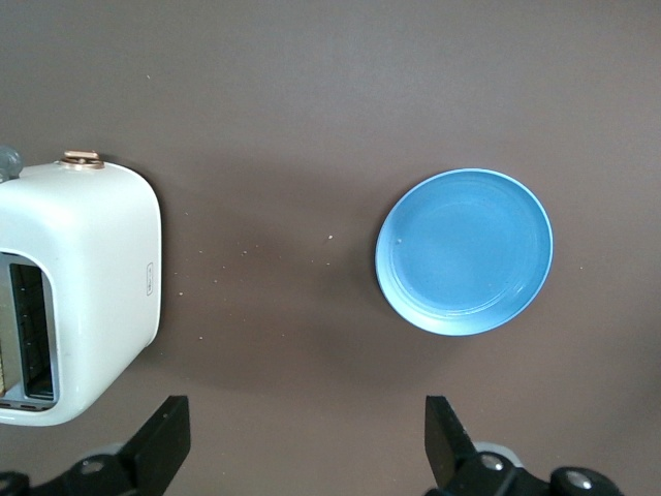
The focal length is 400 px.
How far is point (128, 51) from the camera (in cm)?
41.1
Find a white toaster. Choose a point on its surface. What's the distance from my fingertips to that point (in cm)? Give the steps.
Where the fingertips would meet: pixel (308, 403), depth ~ 16.4 cm
White toaster: pixel (77, 284), depth ~ 32.1 cm
Forward = object depth - fingertip depth = 32.1 - 16.4 = 15.7 cm
Right of the fingertips ~ -19.7 cm
Down from the fingertips ~ -3.6 cm
Distance = sqrt(forward**2 + right**2 + down**2) = sqrt(15.7**2 + (-19.7)**2 + (-3.6)**2) = 25.4 cm
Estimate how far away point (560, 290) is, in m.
0.490
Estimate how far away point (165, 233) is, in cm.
47.1
